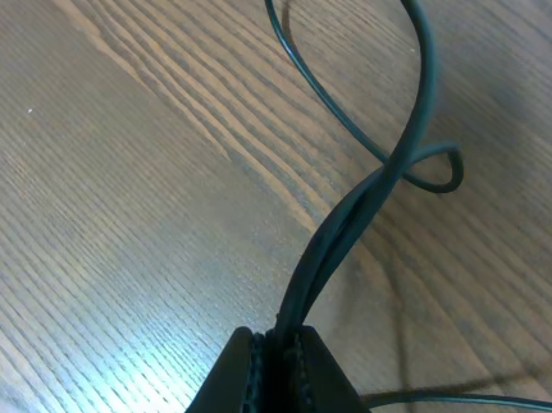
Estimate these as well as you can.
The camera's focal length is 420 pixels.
depth at point <106, 7> = 28.5 centimeters
depth at point <64, 336> = 24.2 centimeters
depth at point <77, 55> = 27.8 centimeters
depth at point <544, 138> = 25.7 centimeters
depth at point <525, 409> = 22.7 centimeters
depth at point <103, 70> = 27.5 centimeters
depth to point <359, 28> = 27.6 centimeters
